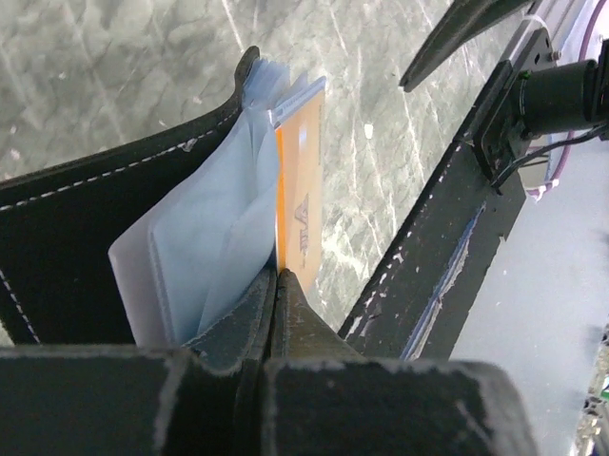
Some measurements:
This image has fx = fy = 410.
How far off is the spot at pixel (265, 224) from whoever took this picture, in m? 0.124 m
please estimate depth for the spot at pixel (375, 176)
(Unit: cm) 28.7 cm
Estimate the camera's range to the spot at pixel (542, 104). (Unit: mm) 382 mm
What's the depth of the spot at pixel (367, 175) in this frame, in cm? 28.1 cm
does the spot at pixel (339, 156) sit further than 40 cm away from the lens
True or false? false
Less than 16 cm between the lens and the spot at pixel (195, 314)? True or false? true
